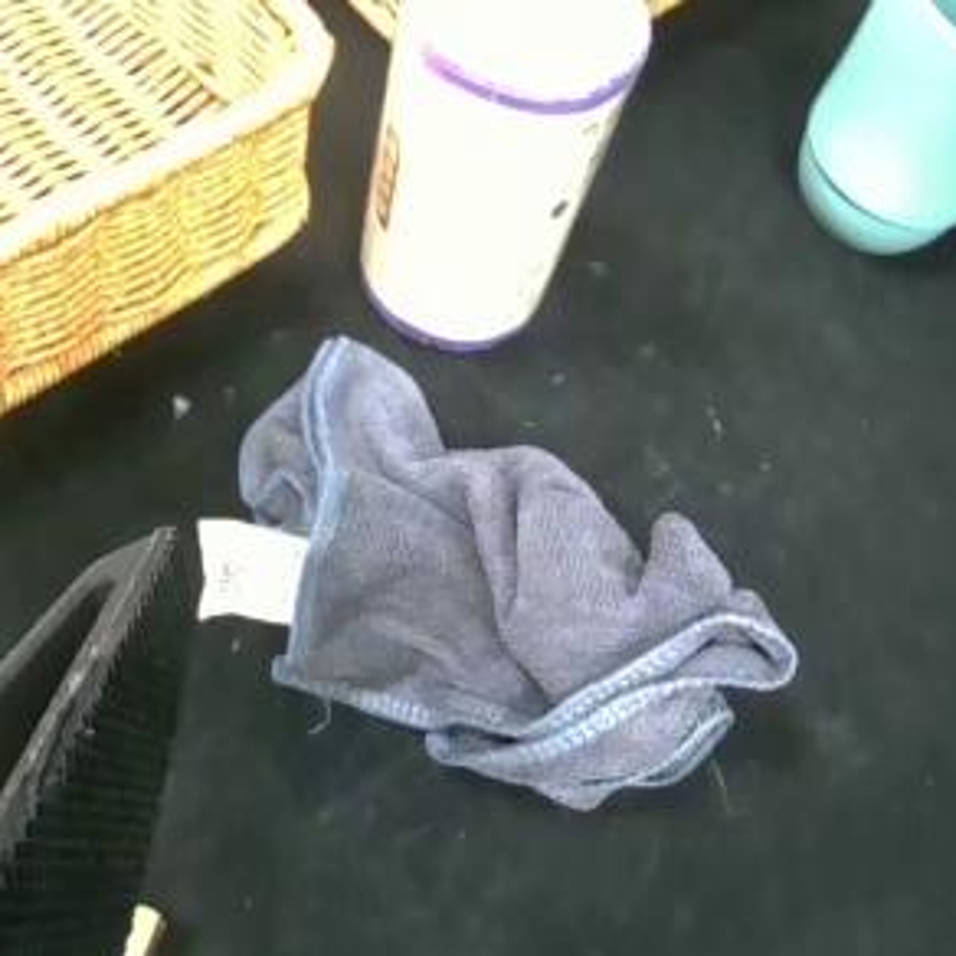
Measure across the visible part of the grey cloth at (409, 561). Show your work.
Actual span ~ 15.6 cm
Edge pixels: (240, 470), (723, 732)
Span in pixels = sqrt((723 - 240)**2 + (732 - 470)**2) = 549 px
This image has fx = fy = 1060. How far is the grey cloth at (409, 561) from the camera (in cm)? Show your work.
Depth = focal length * actual span / span in pixels = 1060 * 15.6 / 549 = 30.1 cm
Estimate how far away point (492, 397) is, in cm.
34.9
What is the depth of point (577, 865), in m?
0.295
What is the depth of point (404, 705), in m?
0.292
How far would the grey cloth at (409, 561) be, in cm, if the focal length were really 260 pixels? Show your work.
Depth = focal length * actual span / span in pixels = 260 * 15.6 / 549 = 7.4 cm
